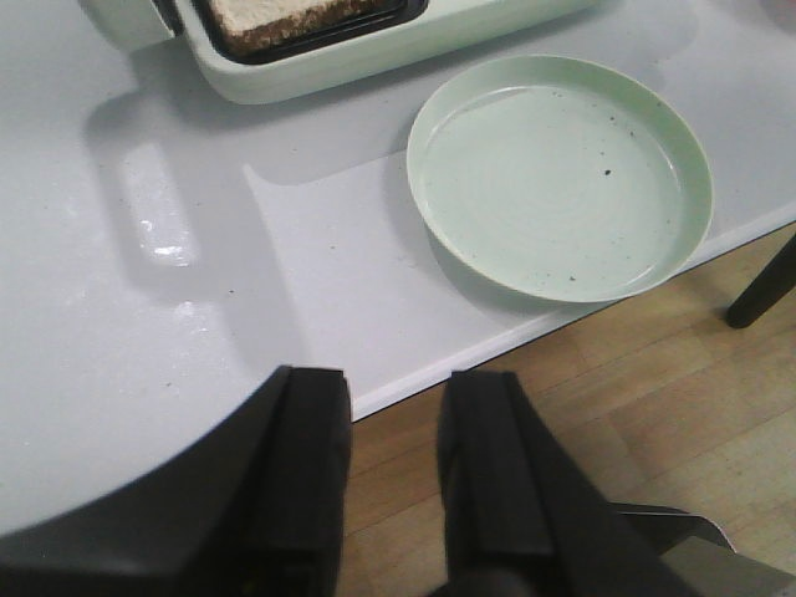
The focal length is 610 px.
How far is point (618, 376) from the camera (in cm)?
113.8
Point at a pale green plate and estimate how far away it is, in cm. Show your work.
Location: (560, 177)
Edges: (408, 148), (712, 209)
Span in pixels = sqrt((712 - 408)**2 + (209 - 148)**2) = 310 px
True span ~ 18.2 cm
Distance = focal length * true span / span in pixels = 610 * 18.2 / 310 = 35.8 cm
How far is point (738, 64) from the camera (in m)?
0.442
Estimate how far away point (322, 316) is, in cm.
33.8
